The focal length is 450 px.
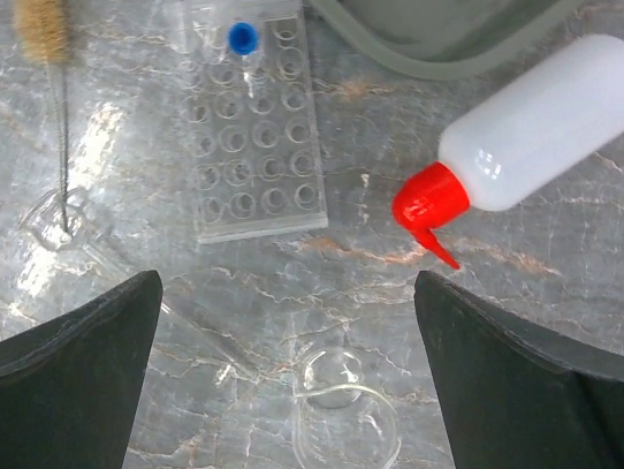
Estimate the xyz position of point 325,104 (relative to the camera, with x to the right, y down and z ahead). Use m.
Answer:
(0.008, -0.082, 0.283)

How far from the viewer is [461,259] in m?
0.30

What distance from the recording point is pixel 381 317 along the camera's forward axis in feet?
0.99

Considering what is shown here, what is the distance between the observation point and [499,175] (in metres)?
0.24

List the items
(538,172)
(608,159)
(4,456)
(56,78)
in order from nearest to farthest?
1. (4,456)
2. (538,172)
3. (56,78)
4. (608,159)

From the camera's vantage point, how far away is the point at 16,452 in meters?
0.07

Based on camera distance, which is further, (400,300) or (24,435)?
(400,300)

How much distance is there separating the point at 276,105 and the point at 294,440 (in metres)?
0.22

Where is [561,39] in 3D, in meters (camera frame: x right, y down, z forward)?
(0.158, -0.124, 0.287)

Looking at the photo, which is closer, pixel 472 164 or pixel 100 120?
pixel 472 164

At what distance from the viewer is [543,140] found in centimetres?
24.2

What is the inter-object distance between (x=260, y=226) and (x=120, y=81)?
128 mm

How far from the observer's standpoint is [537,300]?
0.31 m

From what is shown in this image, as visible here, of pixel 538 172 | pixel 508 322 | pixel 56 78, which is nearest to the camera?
pixel 508 322

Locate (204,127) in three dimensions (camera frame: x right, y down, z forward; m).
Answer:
(-0.067, -0.066, 0.274)

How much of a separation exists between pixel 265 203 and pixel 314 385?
131 mm

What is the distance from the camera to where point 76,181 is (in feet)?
0.90

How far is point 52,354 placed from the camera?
0.08 m

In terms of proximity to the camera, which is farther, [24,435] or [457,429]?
[457,429]

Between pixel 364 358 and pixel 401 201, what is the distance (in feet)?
0.37

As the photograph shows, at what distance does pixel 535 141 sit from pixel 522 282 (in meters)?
0.11

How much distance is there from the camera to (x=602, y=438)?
64mm

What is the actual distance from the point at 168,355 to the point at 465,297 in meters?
0.23
